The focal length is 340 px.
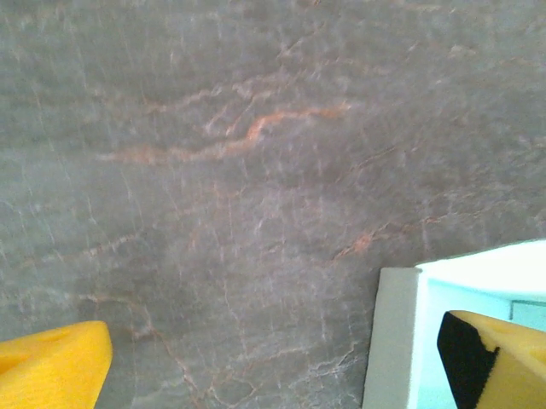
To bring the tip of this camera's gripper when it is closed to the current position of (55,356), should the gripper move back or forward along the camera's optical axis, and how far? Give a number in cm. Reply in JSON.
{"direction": "back", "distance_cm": 2.1}

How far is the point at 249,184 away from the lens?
222 mm

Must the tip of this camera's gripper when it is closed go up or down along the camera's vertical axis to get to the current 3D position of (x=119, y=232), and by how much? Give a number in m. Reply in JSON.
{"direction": "up", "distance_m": 0.019}

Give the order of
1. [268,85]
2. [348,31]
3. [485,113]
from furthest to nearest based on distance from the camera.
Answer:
[485,113] > [348,31] > [268,85]

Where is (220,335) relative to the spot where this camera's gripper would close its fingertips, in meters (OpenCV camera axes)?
(-0.031, 0.045, 0.112)

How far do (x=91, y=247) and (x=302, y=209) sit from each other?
0.133 metres

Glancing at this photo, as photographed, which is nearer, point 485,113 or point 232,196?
point 232,196

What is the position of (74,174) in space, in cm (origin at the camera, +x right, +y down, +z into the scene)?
(-10.9, -1.7, 18.6)

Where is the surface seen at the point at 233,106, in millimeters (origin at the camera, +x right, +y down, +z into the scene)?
(-24, -66, 224)

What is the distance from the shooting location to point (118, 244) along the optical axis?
19.1 cm

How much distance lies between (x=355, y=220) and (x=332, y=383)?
115 millimetres

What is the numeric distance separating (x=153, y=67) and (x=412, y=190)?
8.38 inches

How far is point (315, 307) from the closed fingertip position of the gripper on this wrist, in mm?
145

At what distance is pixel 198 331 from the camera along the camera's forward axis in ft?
0.661

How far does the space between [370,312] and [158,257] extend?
156 millimetres

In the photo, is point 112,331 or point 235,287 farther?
point 235,287

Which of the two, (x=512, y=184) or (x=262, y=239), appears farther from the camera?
(x=512, y=184)

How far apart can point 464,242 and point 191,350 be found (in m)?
0.239

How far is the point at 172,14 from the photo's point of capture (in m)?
0.215

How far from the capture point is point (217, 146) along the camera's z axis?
21.8 centimetres

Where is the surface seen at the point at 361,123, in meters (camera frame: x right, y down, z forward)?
(0.072, -0.064, 0.260)

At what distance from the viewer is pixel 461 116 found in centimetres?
30.2

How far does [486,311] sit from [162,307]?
26.7cm

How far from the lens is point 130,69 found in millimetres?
203

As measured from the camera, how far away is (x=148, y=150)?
202 mm

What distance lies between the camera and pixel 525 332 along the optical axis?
0.246 ft

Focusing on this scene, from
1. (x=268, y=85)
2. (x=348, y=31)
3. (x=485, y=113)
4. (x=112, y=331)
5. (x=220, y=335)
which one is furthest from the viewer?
(x=485, y=113)
